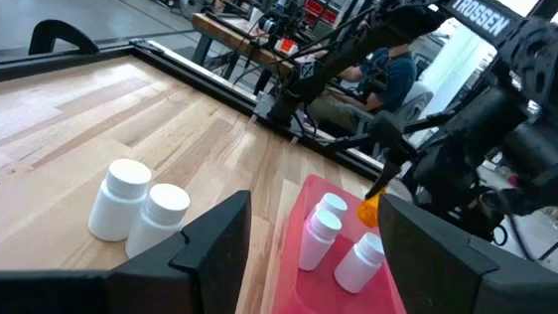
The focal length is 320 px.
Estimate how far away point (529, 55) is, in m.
0.316
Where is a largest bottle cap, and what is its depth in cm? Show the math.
Position in the image: (127, 179)
Endpoints: (109, 170), (147, 184)
Apparent span = sqrt((147 - 109)**2 + (184 - 170)**2) = 40 px
Physical span ~ 3.3 cm
Distance from the camera = focal length * physical span / apparent span = 320 * 3.3 / 40 = 26.4 cm
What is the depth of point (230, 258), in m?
0.082
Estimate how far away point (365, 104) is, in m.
1.910
